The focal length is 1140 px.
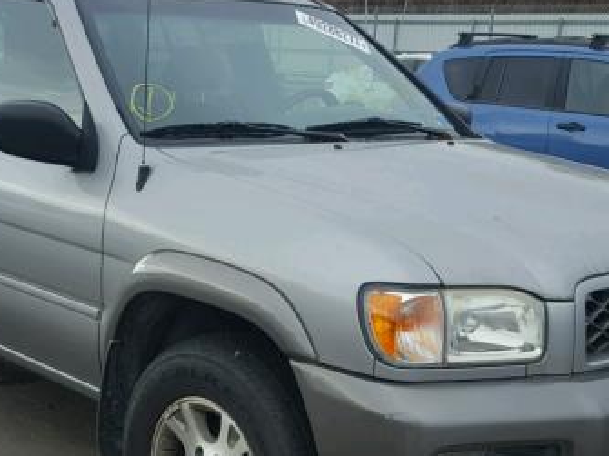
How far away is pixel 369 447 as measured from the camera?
108 inches

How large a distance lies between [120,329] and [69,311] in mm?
256

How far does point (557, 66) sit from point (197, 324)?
281 inches

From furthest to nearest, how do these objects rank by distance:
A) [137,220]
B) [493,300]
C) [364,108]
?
[364,108], [137,220], [493,300]

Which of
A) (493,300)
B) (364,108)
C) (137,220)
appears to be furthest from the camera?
(364,108)

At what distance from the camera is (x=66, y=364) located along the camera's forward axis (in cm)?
376

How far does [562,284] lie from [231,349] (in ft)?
2.92

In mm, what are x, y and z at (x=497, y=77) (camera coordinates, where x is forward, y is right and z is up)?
(10245, 1692, 1327)

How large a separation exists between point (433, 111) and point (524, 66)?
5835mm

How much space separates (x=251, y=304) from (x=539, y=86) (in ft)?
24.5

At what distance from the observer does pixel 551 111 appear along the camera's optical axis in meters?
9.77

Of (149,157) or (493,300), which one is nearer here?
(493,300)

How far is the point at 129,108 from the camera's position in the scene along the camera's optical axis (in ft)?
11.9

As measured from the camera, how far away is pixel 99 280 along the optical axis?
3.50m

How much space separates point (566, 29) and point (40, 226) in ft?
73.2

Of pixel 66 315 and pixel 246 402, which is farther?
pixel 66 315

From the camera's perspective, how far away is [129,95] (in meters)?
3.67

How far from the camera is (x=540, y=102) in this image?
9894mm

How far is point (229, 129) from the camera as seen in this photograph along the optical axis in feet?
12.3

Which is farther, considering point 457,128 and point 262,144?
point 457,128

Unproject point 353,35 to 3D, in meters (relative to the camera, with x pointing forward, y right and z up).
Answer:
(4.73, 0.20, 0.79)

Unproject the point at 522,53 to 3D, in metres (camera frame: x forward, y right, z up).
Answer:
(10.17, 1.90, 1.52)

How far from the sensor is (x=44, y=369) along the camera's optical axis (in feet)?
12.8
